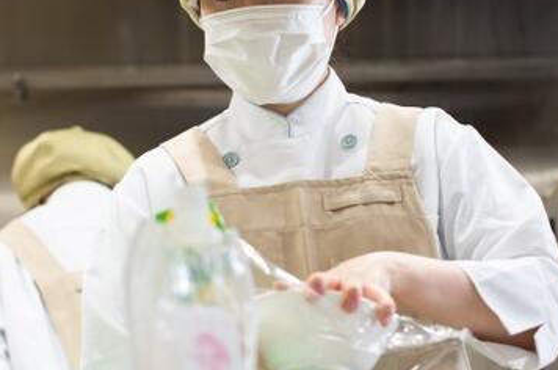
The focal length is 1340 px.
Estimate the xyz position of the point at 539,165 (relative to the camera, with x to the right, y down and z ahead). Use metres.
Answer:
(0.53, -0.04, 2.73)

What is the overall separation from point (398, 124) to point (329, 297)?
47 cm

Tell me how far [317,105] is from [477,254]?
253mm

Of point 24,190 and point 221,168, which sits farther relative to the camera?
point 24,190

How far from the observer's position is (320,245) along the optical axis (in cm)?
145

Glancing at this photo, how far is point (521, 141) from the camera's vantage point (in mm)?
2738

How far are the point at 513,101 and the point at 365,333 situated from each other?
1.89m

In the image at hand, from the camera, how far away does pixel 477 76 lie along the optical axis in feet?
9.97

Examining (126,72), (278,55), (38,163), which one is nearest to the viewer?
(278,55)

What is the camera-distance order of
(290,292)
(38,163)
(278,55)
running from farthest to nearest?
(38,163) → (278,55) → (290,292)

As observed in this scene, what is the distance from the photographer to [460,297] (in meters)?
1.36

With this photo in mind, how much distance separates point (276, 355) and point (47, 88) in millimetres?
2179

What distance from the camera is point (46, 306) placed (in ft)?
7.91

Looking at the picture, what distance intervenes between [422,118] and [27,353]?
1.12 metres

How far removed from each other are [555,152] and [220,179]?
1432 mm

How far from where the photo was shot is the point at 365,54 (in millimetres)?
2489

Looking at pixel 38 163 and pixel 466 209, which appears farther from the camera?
pixel 38 163

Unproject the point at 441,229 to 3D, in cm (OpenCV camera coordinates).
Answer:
(18, 5, 149)

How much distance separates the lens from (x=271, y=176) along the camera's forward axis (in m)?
1.50

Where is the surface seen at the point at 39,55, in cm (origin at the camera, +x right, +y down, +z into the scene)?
(-58, -31, 323)

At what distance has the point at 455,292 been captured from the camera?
136cm

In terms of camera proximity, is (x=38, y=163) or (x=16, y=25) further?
(x=16, y=25)

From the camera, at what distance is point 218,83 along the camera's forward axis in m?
2.80
